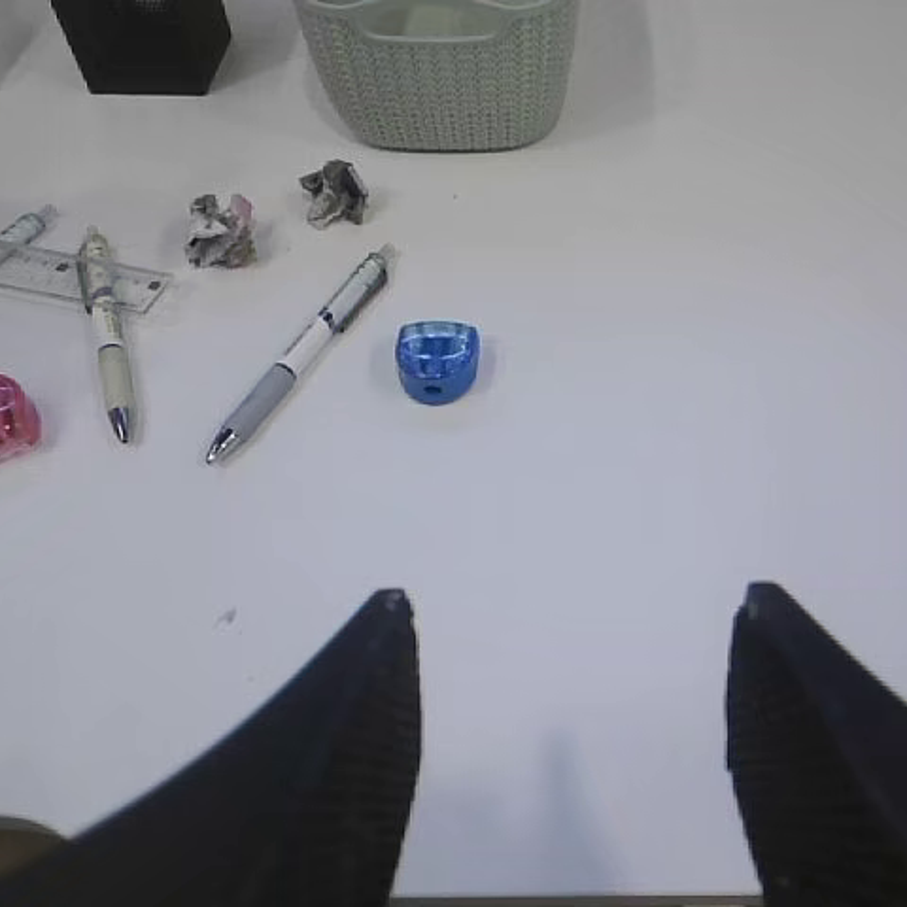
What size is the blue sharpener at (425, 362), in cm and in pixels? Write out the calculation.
True size ~ 3.5 cm
Opposite edges: (397, 362), (477, 362)
Size in pixels = 477 - 397 = 80 px
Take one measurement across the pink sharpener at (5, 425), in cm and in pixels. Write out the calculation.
True size ~ 3.7 cm
Opposite edges: (5, 376), (5, 458)
Size in pixels = 458 - 376 = 82 px
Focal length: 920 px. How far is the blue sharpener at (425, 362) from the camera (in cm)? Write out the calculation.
Depth = focal length * true size / size in pixels = 920 * 3.5 / 80 = 40.2 cm
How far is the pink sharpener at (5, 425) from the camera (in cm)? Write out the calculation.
Depth = focal length * true size / size in pixels = 920 * 3.7 / 82 = 41.5 cm
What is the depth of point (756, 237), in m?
0.496
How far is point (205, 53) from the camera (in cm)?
57.2
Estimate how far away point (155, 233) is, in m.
0.494
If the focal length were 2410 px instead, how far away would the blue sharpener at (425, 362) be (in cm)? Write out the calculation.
Depth = focal length * true size / size in pixels = 2410 * 3.5 / 80 = 105.4 cm
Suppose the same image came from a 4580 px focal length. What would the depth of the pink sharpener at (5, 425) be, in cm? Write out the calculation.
Depth = focal length * true size / size in pixels = 4580 * 3.7 / 82 = 206.7 cm
